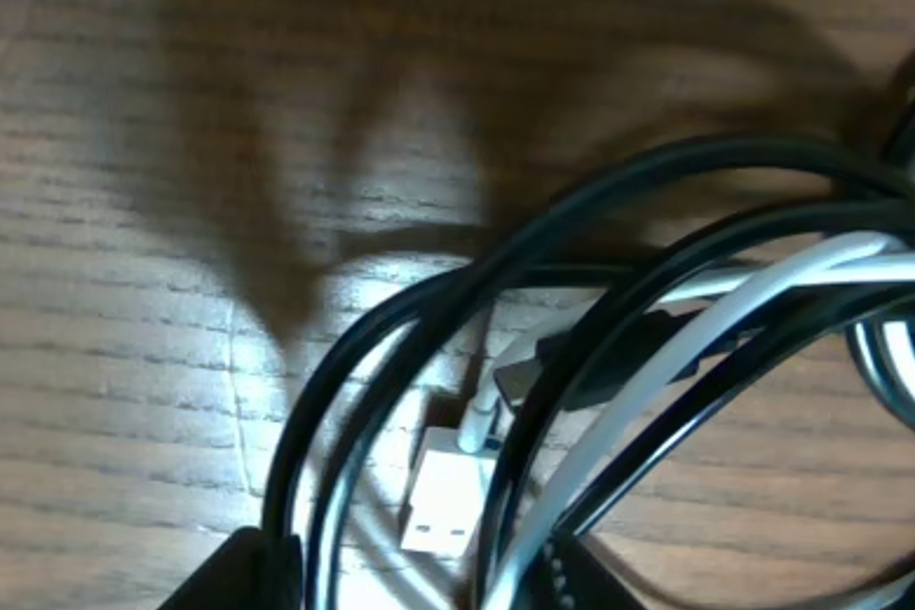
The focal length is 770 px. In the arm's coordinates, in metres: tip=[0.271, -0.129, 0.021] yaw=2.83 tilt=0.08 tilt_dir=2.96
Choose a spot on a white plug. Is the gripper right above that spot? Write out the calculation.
White plug: pixel (449, 479)
Where the gripper would land: (386, 460)
Error right in the image ≈ 0.010 m
Error up in the image ≈ -0.008 m
Image right, in the arm's axes = (cos(yaw), sin(yaw)) = (cos(2.83), sin(2.83)) = (-0.952, 0.307)
Image up, in the arm's axes = (-sin(yaw), cos(yaw)) = (-0.307, -0.952)
Move = error right × image right + error up × image up = 0.010 × (-0.952, 0.307) + (-0.008) × (-0.307, -0.952) = (-0.007, 0.011) m
Goal = tip + move = (0.271, -0.129) + (-0.007, 0.011) = (0.264, -0.118) m
Length of the move = √((-0.007)² + 0.011²) = 0.013 m
Lined up (within 0.02 m)? 0.013 < 0.02, so yes
